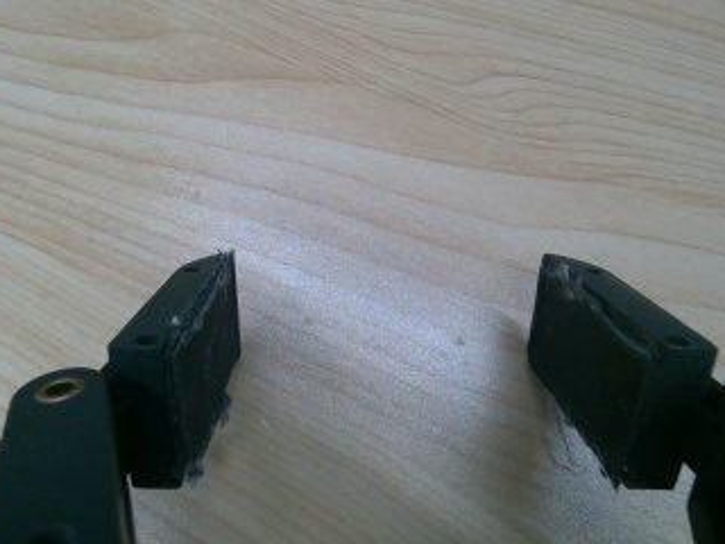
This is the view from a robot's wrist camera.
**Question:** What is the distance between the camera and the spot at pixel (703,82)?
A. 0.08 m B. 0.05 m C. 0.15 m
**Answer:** C. 0.15 m

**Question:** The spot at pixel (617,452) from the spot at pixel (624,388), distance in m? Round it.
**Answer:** 0.01 m

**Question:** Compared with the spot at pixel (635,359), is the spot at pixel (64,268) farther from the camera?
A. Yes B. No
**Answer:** A. Yes

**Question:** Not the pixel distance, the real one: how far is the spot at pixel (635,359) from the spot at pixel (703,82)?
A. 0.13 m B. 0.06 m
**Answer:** A. 0.13 m

